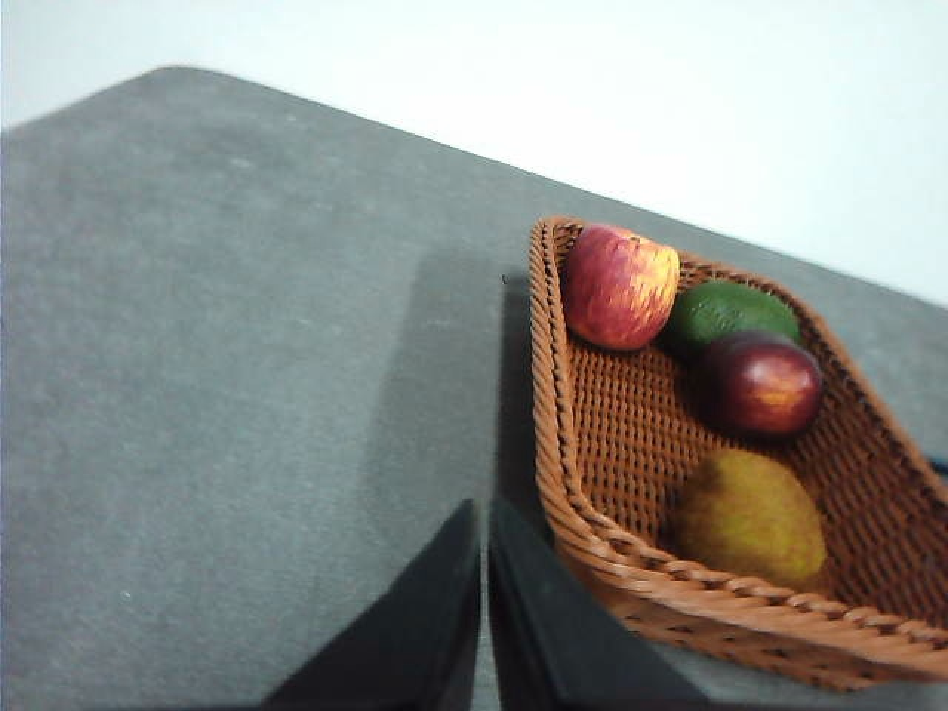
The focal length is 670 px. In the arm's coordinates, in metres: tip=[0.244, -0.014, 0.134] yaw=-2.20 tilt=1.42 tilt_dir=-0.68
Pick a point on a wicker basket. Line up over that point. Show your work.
Wicker basket: pixel (619, 436)
Spot straight below the gripper: below the picture
Error right in the picture ~ 0.103 m
Error up in the picture ~ 0.190 m
Picture right, in the arm's axes = (cos(yaw), sin(yaw)) = (cos(-2.20), sin(-2.20)) = (-0.589, -0.808)
Picture up, in the arm's axes = (-sin(yaw), cos(yaw)) = (0.808, -0.589)
Move = error right * picture right + error up * picture up = 0.103 * (-0.589, -0.808) + 0.190 * (0.808, -0.589) = (0.093, -0.195) m
New position = tip + move = (0.244, -0.014) + (0.093, -0.195) = (0.337, -0.209) m
Length of the move = sqrt(0.093**2 + (-0.195)**2) = 0.216 m
Already lined up (within 0.02 m)? 0.216 >= 0.02, so no
